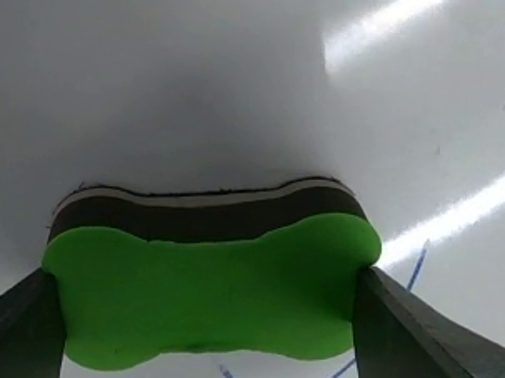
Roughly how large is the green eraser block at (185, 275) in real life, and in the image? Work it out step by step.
Actual size ≈ 6.5 cm
Edge pixels: (58, 281), (366, 267)
Apparent size = √((366 - 58)² + (281 - 267)²) = 308 px
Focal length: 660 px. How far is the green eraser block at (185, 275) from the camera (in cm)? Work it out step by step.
Distance = focal length · actual size / apparent size = 660 · 6.5 / 308 = 13.9 cm
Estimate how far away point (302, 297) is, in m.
0.143
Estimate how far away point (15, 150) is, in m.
0.139
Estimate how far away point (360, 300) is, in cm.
14.0
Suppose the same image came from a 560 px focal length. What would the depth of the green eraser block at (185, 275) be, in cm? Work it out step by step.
Distance = focal length · actual size / apparent size = 560 · 6.5 / 308 = 11.8 cm
